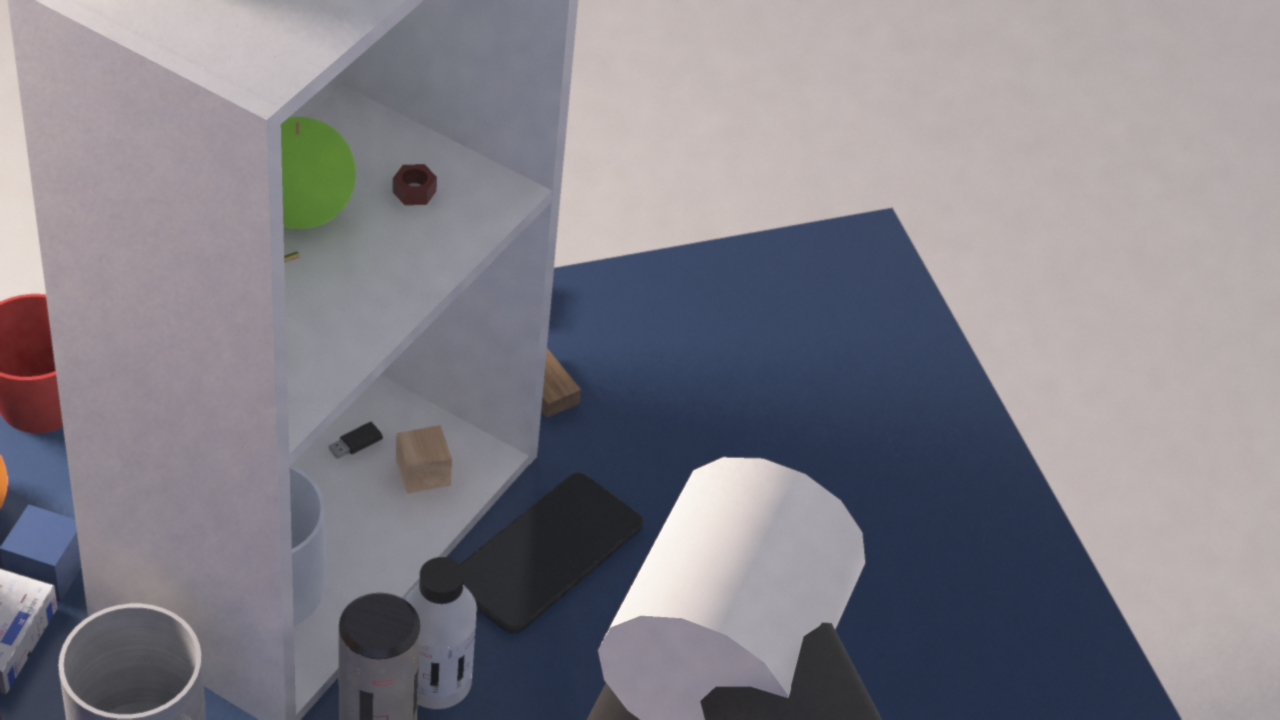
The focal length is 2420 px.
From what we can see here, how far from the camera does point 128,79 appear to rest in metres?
1.296

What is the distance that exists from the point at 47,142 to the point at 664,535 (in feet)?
1.468

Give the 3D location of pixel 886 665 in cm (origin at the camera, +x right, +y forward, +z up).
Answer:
(17.9, 175.8, -22.2)

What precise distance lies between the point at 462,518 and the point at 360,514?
7.5 cm

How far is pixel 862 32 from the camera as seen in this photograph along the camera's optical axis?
10.690ft

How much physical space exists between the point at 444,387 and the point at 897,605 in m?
0.380

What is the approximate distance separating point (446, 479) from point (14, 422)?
0.329 metres

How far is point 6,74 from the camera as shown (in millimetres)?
3051

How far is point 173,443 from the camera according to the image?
59.39 inches

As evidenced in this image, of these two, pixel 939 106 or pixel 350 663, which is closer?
pixel 350 663

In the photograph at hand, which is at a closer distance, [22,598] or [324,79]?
[324,79]

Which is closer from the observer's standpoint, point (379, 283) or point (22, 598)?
point (379, 283)

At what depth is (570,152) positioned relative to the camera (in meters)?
3.047

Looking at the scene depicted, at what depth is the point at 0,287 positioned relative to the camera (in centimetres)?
280.6

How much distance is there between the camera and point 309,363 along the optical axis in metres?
1.515

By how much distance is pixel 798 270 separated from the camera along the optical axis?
202.3 centimetres

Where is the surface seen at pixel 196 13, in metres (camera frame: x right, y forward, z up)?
(-0.239, 1.304, 0.186)

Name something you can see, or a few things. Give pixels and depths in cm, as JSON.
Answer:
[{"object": "bottle", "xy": [444, 633], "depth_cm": 163.4}]
